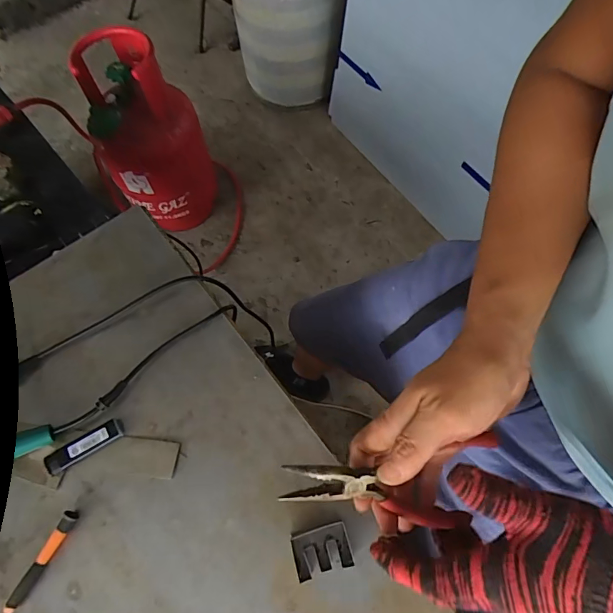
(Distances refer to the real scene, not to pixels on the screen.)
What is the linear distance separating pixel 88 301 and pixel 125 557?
293 millimetres

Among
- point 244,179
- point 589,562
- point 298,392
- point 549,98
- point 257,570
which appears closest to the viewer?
point 589,562

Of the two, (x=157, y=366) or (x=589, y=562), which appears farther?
(x=157, y=366)

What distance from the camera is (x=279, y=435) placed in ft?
1.524

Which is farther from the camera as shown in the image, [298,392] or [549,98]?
[298,392]

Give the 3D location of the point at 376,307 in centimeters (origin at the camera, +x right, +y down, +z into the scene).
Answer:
(9.5, 0.1, 57.1)

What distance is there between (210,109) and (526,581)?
1738 millimetres

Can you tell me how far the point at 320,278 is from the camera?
1372 millimetres

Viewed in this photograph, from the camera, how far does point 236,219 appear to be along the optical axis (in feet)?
4.822

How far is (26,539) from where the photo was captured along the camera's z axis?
0.432 m

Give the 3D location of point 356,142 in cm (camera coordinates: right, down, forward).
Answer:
(17.7, -58.6, 150.4)

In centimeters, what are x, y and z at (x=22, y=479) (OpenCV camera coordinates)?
(-30.6, 18.6, 45.4)

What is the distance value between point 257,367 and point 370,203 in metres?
1.121

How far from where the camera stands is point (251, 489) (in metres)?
0.443

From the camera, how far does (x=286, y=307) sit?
1340 mm

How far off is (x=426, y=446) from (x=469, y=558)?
0.074 meters

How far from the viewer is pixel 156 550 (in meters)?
0.421

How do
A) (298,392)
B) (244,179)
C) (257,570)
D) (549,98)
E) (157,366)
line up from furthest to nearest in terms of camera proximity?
(244,179)
(298,392)
(157,366)
(257,570)
(549,98)

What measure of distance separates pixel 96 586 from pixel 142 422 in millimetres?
158

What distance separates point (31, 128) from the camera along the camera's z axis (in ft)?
2.875

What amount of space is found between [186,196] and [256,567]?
1.087 m

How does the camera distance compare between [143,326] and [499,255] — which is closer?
[499,255]

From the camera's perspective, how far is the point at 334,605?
40.5cm
